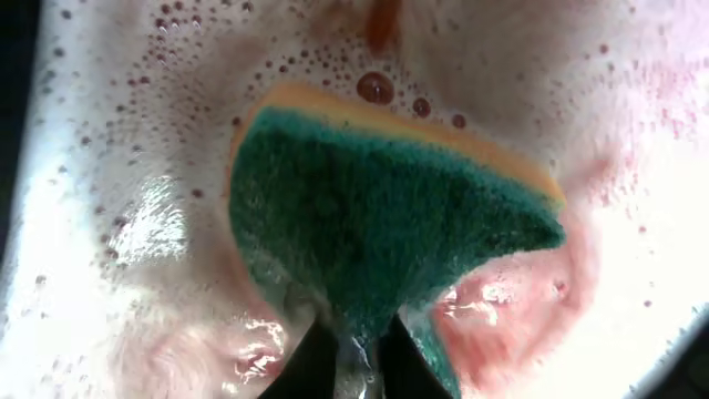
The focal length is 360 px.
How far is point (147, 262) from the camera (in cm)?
9.0
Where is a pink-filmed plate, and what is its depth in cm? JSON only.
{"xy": [139, 320], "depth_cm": 9.4}
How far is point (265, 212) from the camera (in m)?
0.086
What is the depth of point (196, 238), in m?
0.089
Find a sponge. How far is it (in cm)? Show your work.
Pixel: (380, 201)
Edges: (354, 336), (419, 124)
Apparent span = √((419 - 354)² + (336 - 124)²) = 222 px
Real span ≈ 5.2 cm
Distance from the camera = focal length × real span / apparent span = 360 × 5.2 / 222 = 8.4 cm
